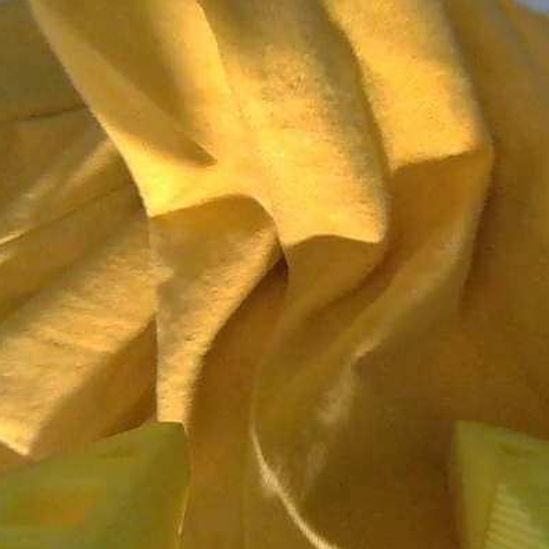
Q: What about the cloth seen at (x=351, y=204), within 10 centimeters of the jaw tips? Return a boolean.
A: True
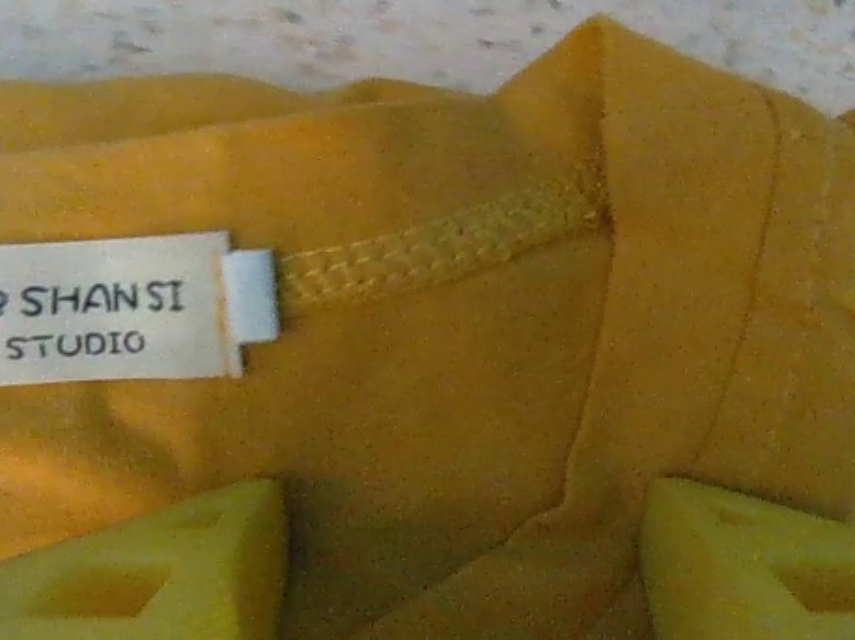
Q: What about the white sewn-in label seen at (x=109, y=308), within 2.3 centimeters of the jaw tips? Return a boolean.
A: False
